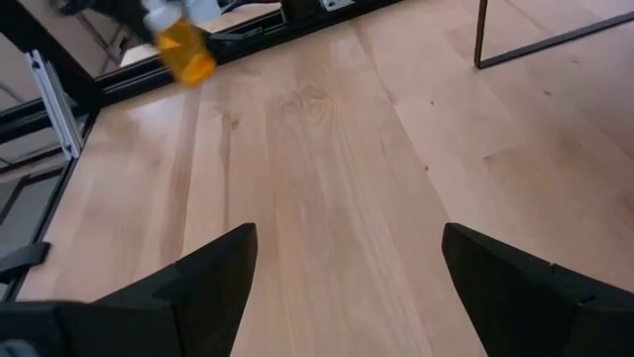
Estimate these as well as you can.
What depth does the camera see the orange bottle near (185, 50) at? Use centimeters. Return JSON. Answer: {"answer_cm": 31.1}
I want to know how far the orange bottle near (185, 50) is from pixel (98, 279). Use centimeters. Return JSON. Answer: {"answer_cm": 23.7}
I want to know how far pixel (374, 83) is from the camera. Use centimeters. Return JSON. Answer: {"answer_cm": 36.8}
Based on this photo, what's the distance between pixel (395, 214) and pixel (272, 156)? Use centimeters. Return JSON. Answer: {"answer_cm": 14.7}
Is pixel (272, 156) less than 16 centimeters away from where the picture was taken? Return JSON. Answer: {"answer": false}
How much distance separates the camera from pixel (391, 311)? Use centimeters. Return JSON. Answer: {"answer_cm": 21.8}
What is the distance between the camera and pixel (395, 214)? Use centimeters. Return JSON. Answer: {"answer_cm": 26.1}
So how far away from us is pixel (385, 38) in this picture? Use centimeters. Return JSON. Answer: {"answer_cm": 41.7}
